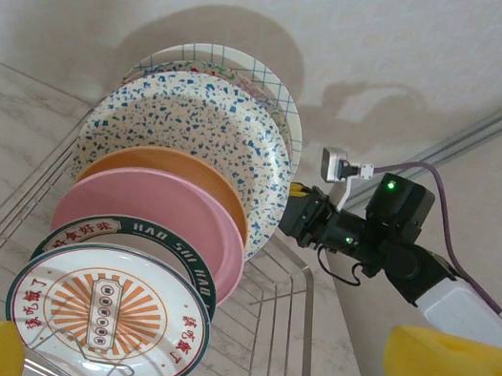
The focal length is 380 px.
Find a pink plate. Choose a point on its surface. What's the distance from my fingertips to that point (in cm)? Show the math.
Where the fingertips would meet: at (202, 343), depth ≈ 9.5 cm
Pink plate: at (156, 196), depth ≈ 34.3 cm
Ahead = object depth - fingertip depth = 34.3 - 9.5 = 24.8 cm
Right of the fingertips ≈ -4.0 cm
Down from the fingertips ≈ -5.8 cm
Distance = √(ahead² + right² + down²) = √(24.8² + (-4.0)² + (-5.8)²) = 25.8 cm
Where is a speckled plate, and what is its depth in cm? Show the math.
Pixel: (197, 114)
Edge pixels: (99, 105), (287, 194)
Size in the image = √((287 - 99)² + (194 - 105)²) = 208 px
Real size ≈ 23.6 cm
Depth = focal length · real size / size in the image = 380 · 23.6 / 208 = 43.1 cm
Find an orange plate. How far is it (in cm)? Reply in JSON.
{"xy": [167, 159], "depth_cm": 34.9}
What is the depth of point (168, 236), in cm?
32.9
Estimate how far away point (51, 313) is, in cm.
34.0
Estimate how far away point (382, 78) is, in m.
0.594
